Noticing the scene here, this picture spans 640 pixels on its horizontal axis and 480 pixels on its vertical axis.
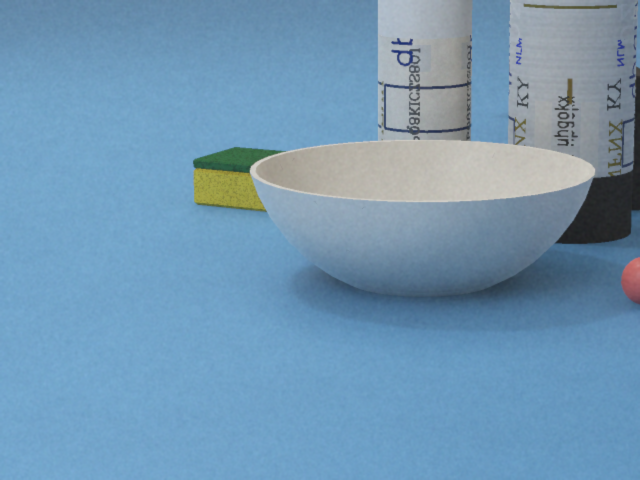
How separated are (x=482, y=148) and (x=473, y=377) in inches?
10.94

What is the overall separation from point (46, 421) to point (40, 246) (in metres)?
0.341

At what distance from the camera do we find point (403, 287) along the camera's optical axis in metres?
0.965

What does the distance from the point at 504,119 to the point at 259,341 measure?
719mm

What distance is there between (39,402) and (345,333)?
0.173m

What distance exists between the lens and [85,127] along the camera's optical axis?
1.550 meters

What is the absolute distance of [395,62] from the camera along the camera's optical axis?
1.159 meters

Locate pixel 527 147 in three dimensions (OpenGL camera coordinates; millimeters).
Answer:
(120, 54, -1070)

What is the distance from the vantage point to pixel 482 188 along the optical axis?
108.1 centimetres

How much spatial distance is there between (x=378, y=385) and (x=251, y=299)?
169 millimetres

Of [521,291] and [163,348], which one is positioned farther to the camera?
[521,291]

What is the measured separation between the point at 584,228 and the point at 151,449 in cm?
43.3

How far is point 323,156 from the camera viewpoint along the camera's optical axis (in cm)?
107.8

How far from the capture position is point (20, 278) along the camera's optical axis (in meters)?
1.028

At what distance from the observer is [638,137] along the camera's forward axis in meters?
1.185

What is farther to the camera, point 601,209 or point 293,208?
point 601,209

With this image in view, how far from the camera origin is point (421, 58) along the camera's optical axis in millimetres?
1152

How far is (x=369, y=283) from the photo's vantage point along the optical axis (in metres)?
0.971

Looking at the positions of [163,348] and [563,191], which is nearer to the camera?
[163,348]

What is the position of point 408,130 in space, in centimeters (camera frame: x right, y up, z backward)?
(5.6, 6.9, -116.4)

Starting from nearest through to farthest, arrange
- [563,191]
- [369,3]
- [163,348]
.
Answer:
1. [163,348]
2. [563,191]
3. [369,3]

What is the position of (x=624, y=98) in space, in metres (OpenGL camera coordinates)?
(0.181, 0.084, -1.094)

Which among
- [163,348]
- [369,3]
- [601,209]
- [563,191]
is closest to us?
[163,348]
